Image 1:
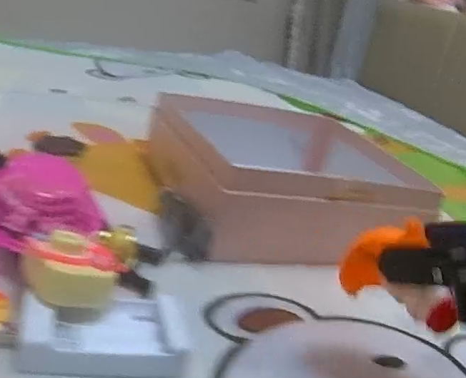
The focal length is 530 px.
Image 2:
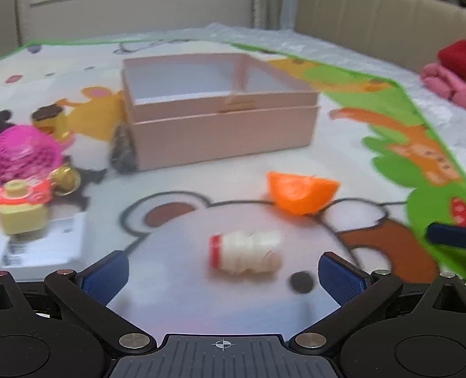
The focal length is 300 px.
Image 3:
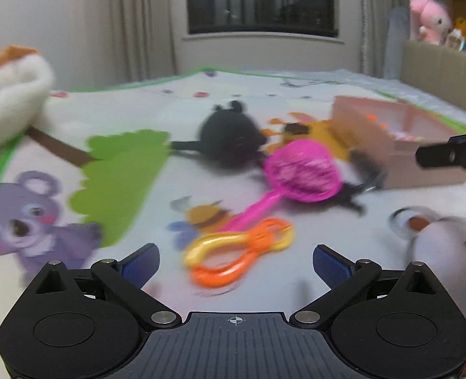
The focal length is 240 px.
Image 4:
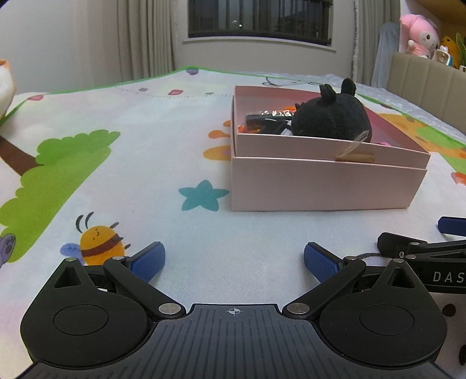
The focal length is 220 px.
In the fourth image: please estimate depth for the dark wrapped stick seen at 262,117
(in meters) 0.2
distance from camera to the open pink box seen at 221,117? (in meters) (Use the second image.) 0.3
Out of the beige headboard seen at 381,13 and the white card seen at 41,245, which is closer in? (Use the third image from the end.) white card
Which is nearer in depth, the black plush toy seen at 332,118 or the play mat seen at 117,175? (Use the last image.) black plush toy
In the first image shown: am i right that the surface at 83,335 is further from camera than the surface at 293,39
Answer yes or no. no
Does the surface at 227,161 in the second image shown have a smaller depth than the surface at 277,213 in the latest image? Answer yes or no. no
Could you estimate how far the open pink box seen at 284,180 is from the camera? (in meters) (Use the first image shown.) 0.4
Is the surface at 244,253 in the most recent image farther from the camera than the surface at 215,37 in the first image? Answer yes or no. no
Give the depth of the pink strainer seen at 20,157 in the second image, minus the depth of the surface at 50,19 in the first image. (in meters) -1.8
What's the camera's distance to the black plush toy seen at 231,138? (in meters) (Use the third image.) 0.3
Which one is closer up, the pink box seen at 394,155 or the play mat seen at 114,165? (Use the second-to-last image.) pink box
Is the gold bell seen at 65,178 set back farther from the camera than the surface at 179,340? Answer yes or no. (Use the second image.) yes
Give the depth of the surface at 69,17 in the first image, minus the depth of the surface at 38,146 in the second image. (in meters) 1.8
